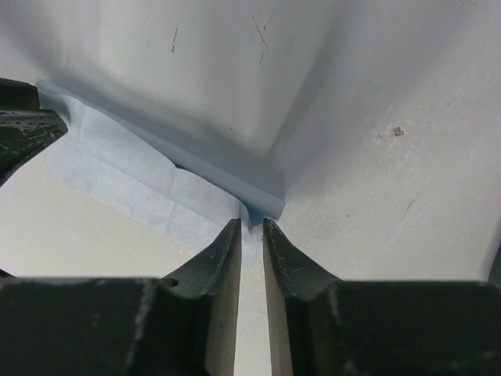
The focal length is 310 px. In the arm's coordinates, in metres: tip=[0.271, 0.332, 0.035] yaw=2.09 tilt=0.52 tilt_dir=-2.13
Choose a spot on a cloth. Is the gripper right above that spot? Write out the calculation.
Cloth: at (117, 168)
Spot straight below the gripper: (256, 216)
Offset right in the image ≈ -0.079 m
Offset up in the image ≈ 0.019 m
Image right, in the arm's axes = (cos(yaw), sin(yaw)) = (cos(2.09), sin(2.09)) = (-0.496, 0.868)
Image up, in the arm's axes = (-sin(yaw), cos(yaw)) = (-0.868, -0.496)
Move = offset right × image right + offset up × image up = -0.079 × (-0.496, 0.868) + 0.019 × (-0.868, -0.496) = (0.023, -0.078) m
Goal = tip + move = (0.271, 0.332) + (0.023, -0.078) = (0.294, 0.254) m
Distance to move = √(0.023² + (-0.078)²) = 0.081 m
Lined up (within 0.02 m)? 0.081 ≥ 0.02, so no
